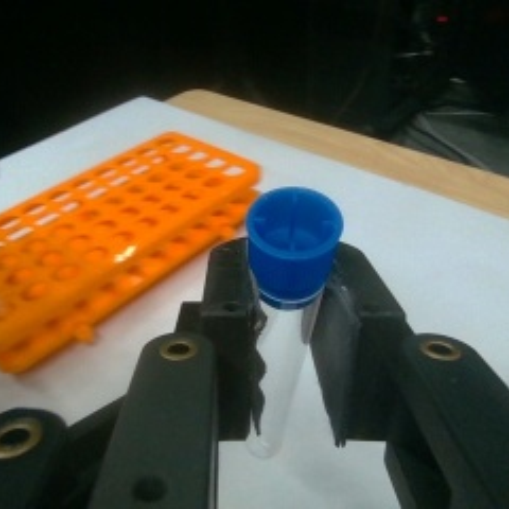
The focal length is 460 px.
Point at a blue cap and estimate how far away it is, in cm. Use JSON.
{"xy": [295, 221], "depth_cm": 7.4}
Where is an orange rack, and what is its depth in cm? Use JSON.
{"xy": [77, 249], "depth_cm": 31.7}
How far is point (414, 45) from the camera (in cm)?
171.9
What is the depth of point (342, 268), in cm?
8.4
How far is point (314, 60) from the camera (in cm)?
150.4
